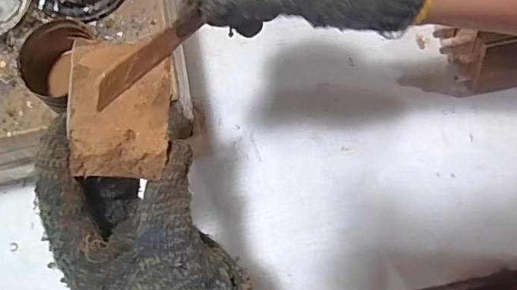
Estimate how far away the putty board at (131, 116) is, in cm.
24.1
